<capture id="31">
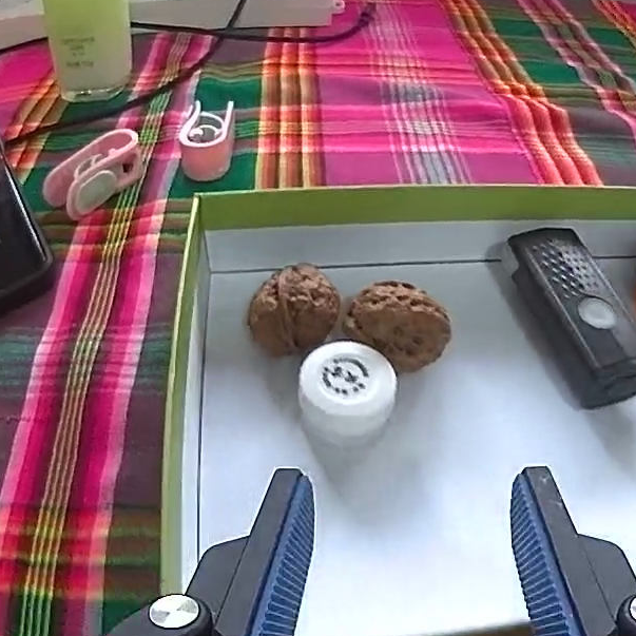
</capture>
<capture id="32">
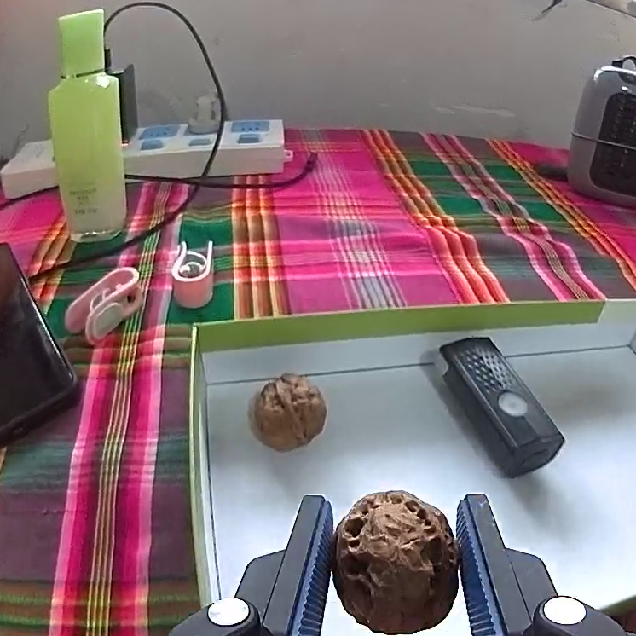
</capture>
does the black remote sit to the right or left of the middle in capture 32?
right

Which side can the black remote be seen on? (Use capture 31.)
right

